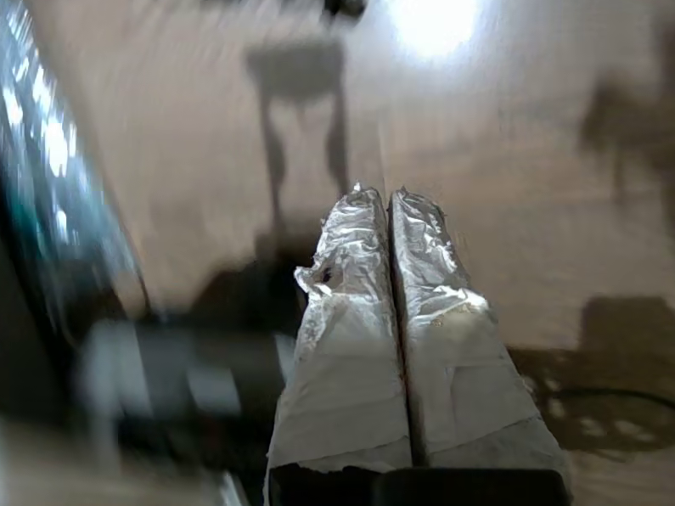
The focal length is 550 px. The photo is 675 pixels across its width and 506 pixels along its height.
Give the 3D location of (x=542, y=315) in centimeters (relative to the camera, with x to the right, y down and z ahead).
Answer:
(26.4, 8.0, 70.7)

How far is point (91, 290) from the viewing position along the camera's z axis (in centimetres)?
89.7

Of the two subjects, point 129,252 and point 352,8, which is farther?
point 129,252

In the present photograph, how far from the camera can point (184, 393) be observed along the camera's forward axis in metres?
0.609

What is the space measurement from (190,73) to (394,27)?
11.12 inches

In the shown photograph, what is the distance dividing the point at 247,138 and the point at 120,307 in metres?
0.390

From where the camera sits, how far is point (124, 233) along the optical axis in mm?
875

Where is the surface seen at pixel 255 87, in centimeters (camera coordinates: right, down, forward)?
(-10.7, -21.5, 70.6)

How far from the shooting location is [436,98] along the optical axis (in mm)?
641

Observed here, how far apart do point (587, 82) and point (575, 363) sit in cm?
35.9

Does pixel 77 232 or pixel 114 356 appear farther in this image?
pixel 77 232

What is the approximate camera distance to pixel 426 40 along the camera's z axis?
619 mm

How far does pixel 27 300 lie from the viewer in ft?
2.835

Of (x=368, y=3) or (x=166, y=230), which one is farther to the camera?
(x=166, y=230)

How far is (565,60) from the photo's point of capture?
0.582m

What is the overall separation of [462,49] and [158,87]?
0.413m

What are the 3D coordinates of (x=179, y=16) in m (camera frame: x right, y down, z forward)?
(-0.204, -0.306, 0.699)

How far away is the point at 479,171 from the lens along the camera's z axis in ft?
2.162

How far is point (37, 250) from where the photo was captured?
84.1 cm

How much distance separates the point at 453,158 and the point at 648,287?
276 mm

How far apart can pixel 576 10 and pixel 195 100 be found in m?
0.479
